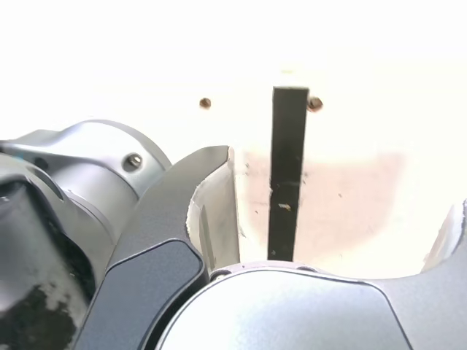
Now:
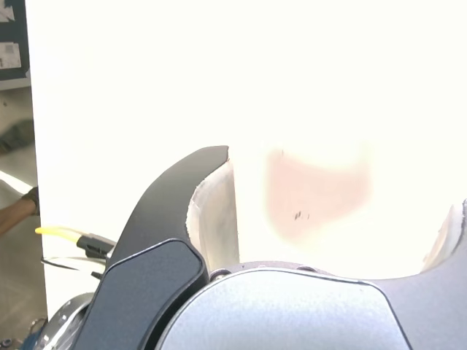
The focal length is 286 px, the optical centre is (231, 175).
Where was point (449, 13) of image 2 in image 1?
out of view
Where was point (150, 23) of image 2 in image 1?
out of view
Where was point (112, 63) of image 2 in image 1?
out of view
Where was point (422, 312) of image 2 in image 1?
on the gripper
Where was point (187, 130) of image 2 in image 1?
out of view
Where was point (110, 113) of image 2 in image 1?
out of view
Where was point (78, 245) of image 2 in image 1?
out of view
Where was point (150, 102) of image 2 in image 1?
out of view
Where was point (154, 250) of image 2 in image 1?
on the gripper
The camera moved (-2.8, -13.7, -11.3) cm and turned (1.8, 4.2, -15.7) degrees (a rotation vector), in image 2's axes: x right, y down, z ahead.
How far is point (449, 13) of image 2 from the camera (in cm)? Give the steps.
Match in image 1: out of view, so can't triangulate
Depth by eye ≈ 16.5 cm
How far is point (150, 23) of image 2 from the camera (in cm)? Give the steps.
Match in image 1: out of view, so can't triangulate
Depth by eye ≈ 21.0 cm
